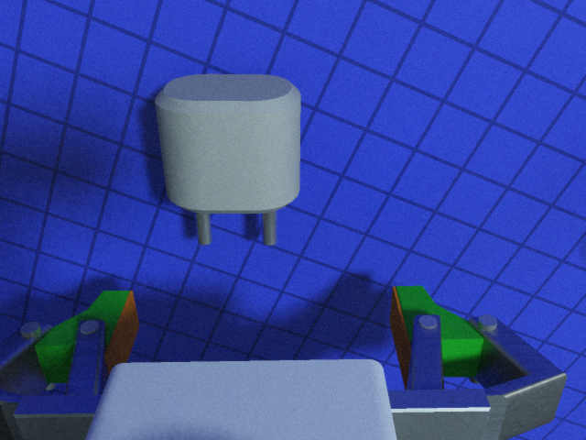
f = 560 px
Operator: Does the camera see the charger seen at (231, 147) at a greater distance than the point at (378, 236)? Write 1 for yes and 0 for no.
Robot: 0
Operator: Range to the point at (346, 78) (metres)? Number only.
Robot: 0.151
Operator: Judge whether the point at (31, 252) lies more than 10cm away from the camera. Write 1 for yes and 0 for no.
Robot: 1
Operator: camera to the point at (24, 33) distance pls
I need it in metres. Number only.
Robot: 0.146
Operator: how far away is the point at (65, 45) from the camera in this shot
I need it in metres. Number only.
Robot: 0.147
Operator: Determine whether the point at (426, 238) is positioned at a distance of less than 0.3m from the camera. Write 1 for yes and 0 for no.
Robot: 1
